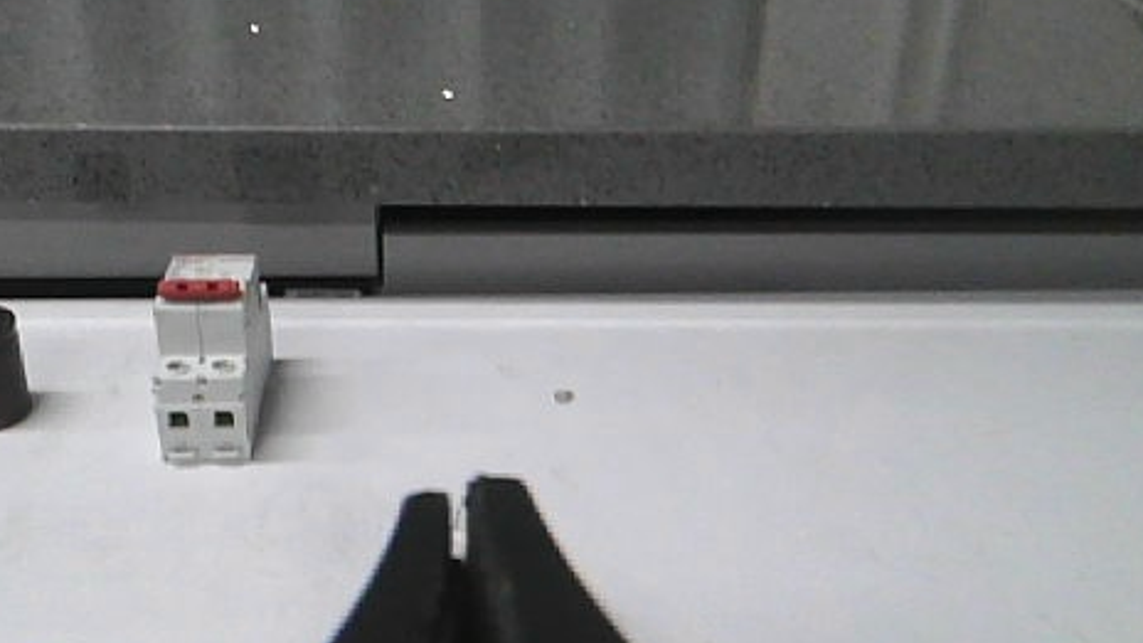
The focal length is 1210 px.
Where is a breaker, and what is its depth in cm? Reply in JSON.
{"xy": [210, 306], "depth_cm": 47.3}
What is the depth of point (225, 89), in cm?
60.4
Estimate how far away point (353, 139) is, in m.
0.556
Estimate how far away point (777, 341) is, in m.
0.571
